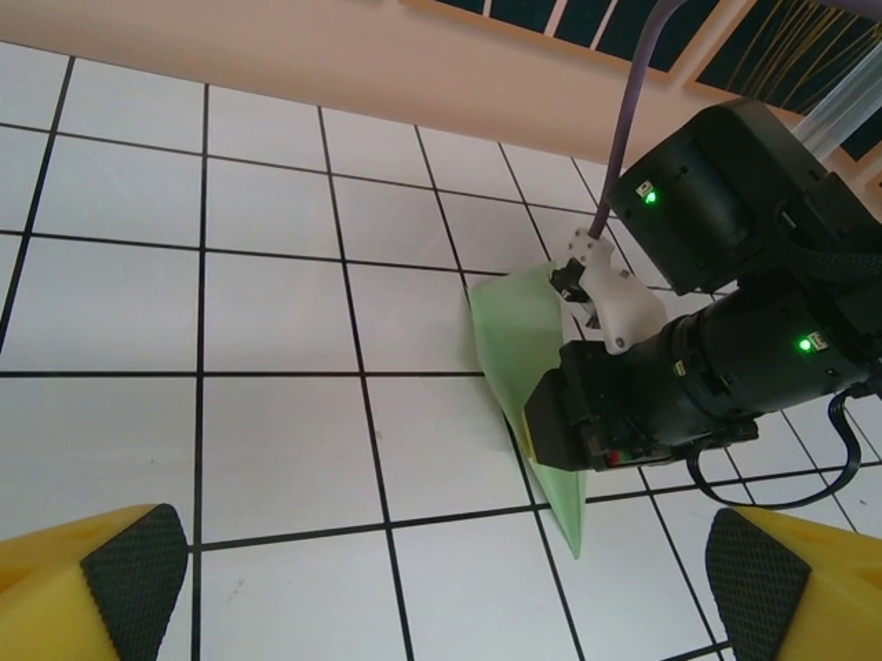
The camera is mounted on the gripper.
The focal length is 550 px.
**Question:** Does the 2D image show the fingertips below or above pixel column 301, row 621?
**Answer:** The fingertips appear above pixel column 301, row 621 in the 2D image.

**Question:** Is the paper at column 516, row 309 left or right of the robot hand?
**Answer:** It's right for the paper.

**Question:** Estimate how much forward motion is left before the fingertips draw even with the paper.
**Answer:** Approximately 13.5 inches.

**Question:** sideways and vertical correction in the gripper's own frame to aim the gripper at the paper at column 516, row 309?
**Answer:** Move the gripper 2.4 inches to the right and 4.3 inches down.

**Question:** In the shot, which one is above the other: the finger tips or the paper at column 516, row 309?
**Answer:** The paper at column 516, row 309 appears above the finger tips in the shot.

